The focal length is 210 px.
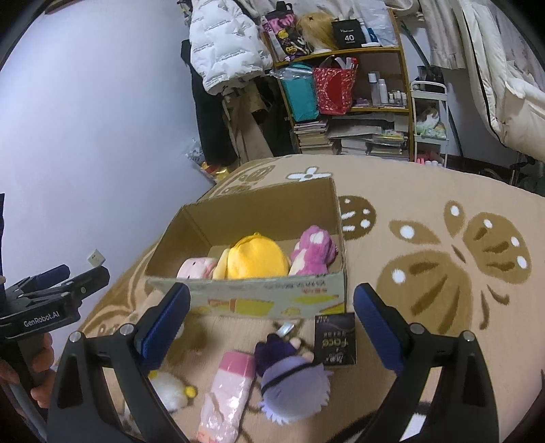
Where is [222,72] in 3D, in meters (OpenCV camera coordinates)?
(-0.215, -0.670, 0.717)

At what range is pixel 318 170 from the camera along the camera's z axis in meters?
0.505

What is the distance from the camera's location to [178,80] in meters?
1.030

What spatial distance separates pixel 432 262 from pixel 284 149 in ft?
3.814

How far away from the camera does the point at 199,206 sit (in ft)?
1.068

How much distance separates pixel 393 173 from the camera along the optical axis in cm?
41.3

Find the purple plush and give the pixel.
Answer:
(293, 385)

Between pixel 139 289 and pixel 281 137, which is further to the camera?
pixel 281 137

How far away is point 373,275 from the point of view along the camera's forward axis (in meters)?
0.259

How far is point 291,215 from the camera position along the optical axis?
12.31 inches

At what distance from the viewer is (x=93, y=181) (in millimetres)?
813

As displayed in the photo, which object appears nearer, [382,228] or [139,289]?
[382,228]

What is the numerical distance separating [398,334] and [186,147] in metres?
1.421

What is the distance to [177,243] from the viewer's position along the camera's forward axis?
1.014 ft

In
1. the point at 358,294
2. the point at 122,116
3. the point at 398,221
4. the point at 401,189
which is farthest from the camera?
the point at 122,116

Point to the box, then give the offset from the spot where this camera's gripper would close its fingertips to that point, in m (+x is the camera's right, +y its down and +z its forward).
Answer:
[245,300], offset (-0.030, 0.045, 0.091)

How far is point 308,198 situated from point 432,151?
3.731 ft

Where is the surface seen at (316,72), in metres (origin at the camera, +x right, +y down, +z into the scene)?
(0.219, -0.744, 0.806)

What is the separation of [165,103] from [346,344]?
142.5cm
